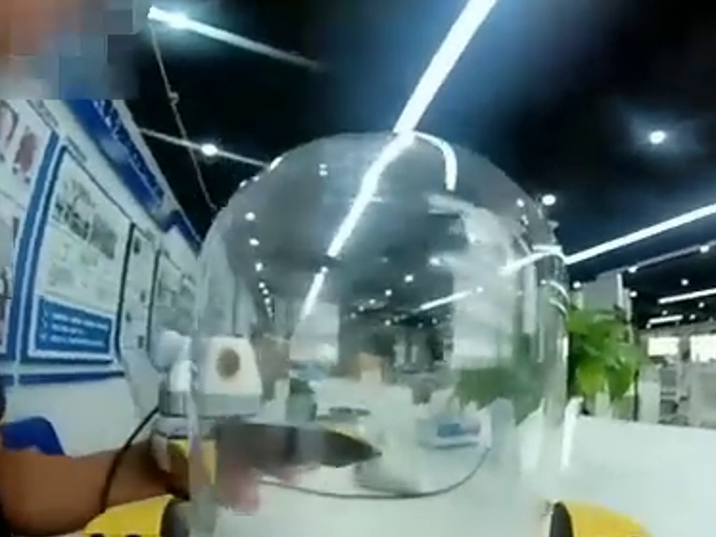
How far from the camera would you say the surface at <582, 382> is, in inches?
20.5in
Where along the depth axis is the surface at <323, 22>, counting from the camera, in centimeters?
224.0cm
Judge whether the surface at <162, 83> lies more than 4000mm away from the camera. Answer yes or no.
No
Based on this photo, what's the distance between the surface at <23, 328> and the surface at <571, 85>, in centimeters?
358.0cm
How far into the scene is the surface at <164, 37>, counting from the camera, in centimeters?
229.2cm
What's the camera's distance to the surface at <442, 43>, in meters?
2.046m
